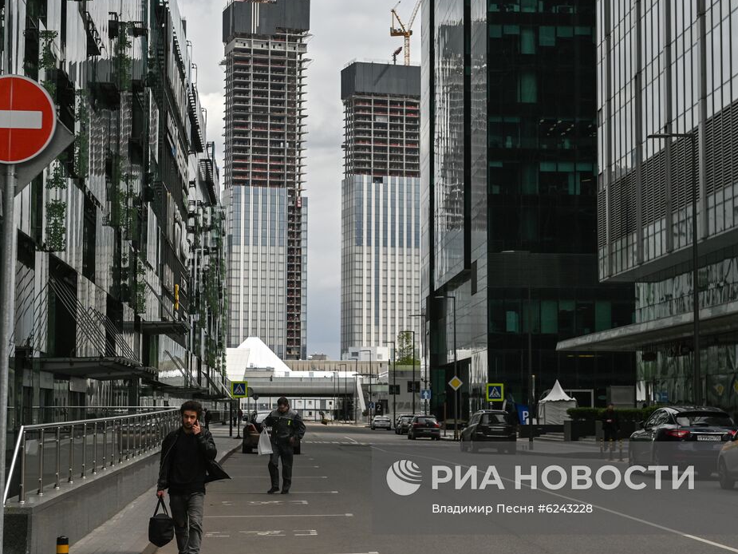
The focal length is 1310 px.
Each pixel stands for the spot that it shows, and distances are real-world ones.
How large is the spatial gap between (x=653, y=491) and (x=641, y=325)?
129 feet

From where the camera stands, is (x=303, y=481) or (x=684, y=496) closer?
(x=684, y=496)

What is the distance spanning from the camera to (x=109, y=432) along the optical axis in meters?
19.4

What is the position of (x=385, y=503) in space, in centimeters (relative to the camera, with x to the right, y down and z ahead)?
(29, 386, 2239)

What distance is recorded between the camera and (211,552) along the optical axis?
51.5ft

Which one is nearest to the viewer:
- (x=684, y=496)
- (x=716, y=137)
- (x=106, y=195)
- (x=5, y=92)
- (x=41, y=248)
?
(x=5, y=92)

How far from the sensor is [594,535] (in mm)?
16448

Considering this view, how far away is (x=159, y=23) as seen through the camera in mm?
67054

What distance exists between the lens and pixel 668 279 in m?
66.2

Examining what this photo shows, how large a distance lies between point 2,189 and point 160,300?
166ft

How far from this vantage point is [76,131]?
33.0 metres

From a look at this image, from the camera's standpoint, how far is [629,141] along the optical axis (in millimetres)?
69635

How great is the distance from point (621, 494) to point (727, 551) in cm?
918

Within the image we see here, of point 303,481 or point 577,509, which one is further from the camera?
point 303,481

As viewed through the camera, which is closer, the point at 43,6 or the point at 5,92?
the point at 5,92

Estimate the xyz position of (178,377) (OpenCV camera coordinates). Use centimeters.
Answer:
(-1058, 560, 7261)

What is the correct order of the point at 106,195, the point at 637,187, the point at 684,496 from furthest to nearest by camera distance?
the point at 637,187
the point at 106,195
the point at 684,496

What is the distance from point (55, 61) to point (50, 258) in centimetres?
454

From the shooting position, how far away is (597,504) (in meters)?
21.3

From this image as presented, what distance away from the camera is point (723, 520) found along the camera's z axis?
1873 cm

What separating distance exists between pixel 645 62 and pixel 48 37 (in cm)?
4423

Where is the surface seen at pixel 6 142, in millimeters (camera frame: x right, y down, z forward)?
(-2836, -1053, 10203)

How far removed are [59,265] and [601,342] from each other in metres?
47.2
